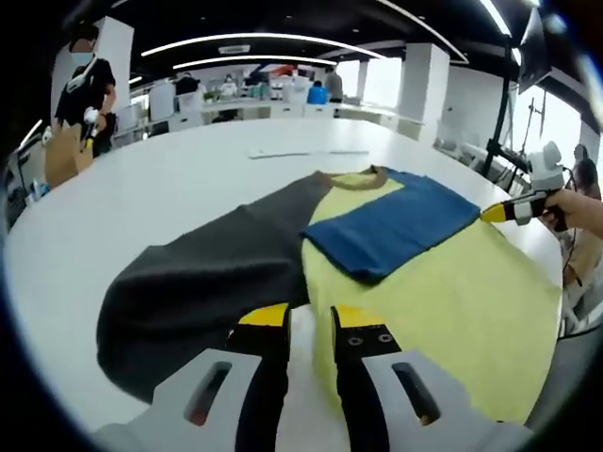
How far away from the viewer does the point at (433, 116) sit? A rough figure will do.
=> Around 323 cm.
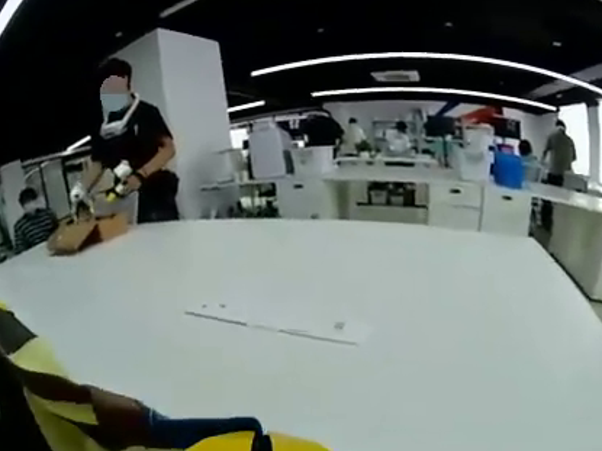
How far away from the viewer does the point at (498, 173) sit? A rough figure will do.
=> Around 198 cm.
